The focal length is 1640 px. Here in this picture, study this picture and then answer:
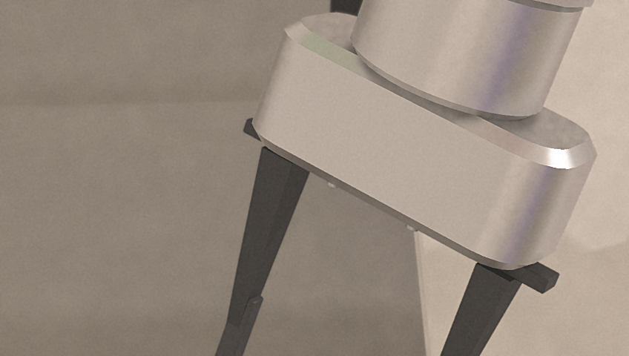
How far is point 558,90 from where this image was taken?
111.5 cm

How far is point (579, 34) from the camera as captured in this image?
3.765 feet

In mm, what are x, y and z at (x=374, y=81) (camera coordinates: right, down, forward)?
(21, -33, 572)

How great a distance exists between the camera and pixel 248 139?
2043mm

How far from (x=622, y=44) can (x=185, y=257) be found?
0.889 metres

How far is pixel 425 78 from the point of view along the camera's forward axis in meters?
0.553

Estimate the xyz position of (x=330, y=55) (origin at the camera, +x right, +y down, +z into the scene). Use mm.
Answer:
(6, -43, 579)

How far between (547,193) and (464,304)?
5.8cm

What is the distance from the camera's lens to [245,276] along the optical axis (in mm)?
637

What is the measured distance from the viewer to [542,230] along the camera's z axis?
56.5cm

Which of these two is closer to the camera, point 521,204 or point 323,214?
point 521,204

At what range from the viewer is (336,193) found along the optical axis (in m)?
1.990

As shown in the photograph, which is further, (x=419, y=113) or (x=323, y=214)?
(x=323, y=214)

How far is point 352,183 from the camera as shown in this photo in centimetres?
58.2

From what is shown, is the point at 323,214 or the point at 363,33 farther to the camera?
the point at 323,214

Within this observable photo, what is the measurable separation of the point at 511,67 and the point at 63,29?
166.1 cm

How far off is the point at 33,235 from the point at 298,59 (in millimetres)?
1407

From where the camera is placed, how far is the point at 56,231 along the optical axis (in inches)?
76.84

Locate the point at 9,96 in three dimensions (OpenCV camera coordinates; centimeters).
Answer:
(-38.7, -10.4, 208.4)

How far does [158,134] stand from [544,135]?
59.31 inches

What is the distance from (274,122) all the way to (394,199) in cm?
5.4
